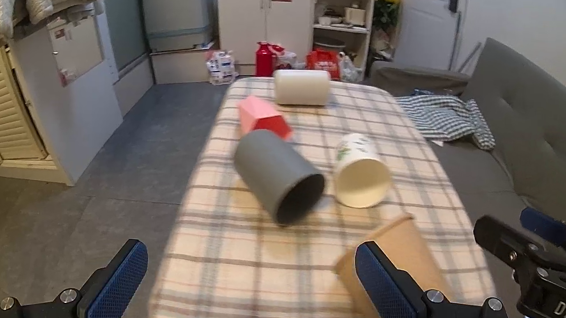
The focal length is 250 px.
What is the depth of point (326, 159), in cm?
36.6
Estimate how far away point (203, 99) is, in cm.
168.5
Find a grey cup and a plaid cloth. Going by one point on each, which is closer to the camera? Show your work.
Grey cup: at (284, 181), depth ≈ 24.2 cm
Plaid cloth: at (249, 298), depth ≈ 21.6 cm
Comparison: 21.6 < 24.2
Closer to the camera: plaid cloth
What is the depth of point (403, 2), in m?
1.49
